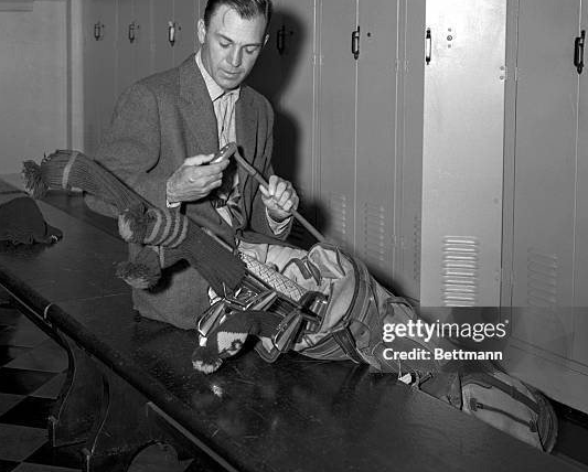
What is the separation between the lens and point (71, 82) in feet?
27.6

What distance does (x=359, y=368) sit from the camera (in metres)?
2.32

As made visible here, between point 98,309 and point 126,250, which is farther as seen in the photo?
point 126,250

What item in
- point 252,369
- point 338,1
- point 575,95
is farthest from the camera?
point 338,1

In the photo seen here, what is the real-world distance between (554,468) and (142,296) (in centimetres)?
141

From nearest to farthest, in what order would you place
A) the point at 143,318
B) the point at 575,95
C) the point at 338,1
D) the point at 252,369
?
the point at 252,369 → the point at 143,318 → the point at 575,95 → the point at 338,1

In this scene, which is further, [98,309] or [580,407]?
[580,407]

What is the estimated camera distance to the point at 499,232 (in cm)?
418

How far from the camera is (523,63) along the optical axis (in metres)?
4.00

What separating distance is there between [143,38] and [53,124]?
5.57 feet

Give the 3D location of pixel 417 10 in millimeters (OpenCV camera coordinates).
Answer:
(538, -982, 4292)

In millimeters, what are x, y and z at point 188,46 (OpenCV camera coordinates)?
(-694, -1240, 6478)

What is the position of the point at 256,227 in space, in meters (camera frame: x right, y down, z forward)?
(-0.11, -0.02, 2.88)

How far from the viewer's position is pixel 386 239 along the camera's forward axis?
4.64 metres

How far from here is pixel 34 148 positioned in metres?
8.56

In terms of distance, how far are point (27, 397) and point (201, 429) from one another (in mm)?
1961

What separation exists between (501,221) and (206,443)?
8.03ft

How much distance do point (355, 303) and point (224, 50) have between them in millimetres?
763

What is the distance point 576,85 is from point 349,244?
1.60 m

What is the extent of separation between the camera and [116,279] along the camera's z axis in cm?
335

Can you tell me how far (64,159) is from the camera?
2.41 m

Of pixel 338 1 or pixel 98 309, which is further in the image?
pixel 338 1

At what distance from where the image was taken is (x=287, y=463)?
181cm
